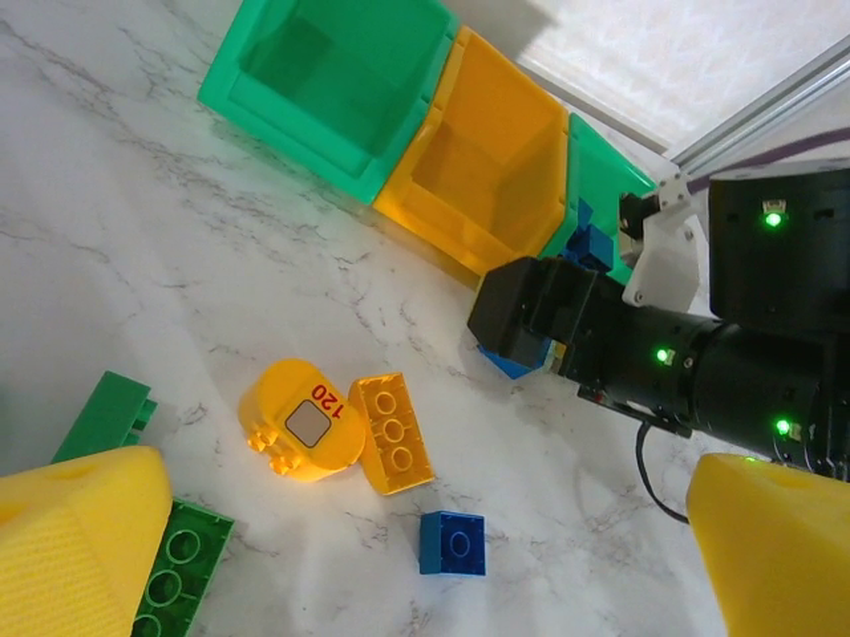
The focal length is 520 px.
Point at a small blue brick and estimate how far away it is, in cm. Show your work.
Location: (453, 542)
Opposite edges: (419, 544), (485, 544)
Apparent size = 485 - 419 = 66 px
Real size ≈ 3.7 cm
Distance from the camera = focal length · real size / apparent size = 520 · 3.7 / 66 = 29.2 cm
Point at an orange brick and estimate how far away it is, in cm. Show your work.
Location: (392, 431)
Opposite edges: (369, 377), (404, 490)
Apparent size = √((404 - 369)² + (490 - 377)²) = 118 px
Real size ≈ 6.5 cm
Distance from the camera = focal length · real size / apparent size = 520 · 6.5 / 118 = 28.6 cm
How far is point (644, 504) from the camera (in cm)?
41.6
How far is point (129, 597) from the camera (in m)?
0.086
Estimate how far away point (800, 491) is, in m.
0.076
